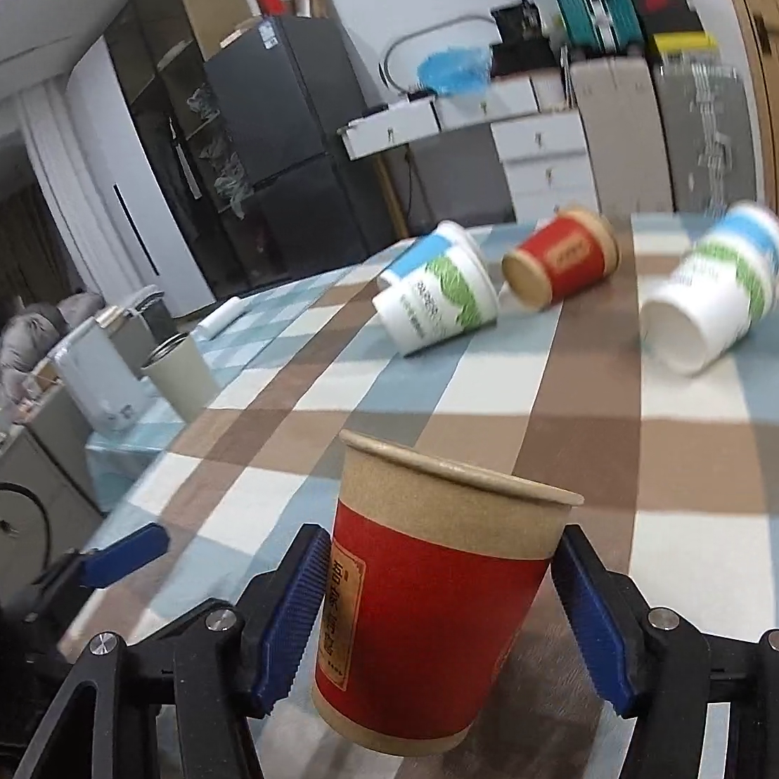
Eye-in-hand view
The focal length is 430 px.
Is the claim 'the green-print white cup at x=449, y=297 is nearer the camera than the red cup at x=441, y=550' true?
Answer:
no
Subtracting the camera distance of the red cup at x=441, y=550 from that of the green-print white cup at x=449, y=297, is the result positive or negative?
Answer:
positive
